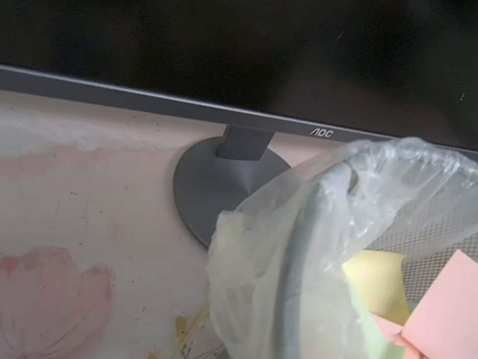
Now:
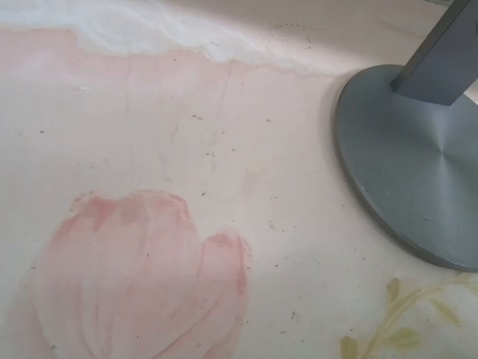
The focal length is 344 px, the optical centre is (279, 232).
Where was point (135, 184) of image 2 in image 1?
[31, 244]
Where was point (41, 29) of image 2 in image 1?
out of view
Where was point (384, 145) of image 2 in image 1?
[208, 194]
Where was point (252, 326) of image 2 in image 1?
[116, 318]
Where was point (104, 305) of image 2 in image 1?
[17, 319]
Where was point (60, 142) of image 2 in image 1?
out of view
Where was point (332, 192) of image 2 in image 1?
[172, 230]
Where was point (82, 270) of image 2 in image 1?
[1, 302]
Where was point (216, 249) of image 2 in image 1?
[90, 277]
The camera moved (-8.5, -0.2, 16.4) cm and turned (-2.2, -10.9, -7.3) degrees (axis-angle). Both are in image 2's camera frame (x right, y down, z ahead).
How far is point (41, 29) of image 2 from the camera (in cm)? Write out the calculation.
Match in image 1: out of view, so can't triangulate
Estimated depth ≈ 23.7 cm
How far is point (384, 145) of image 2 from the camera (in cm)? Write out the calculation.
Match in image 1: (208, 194)
Lens distortion: small, but non-square pixels can throw off triangulation
Estimated depth ≈ 27.9 cm
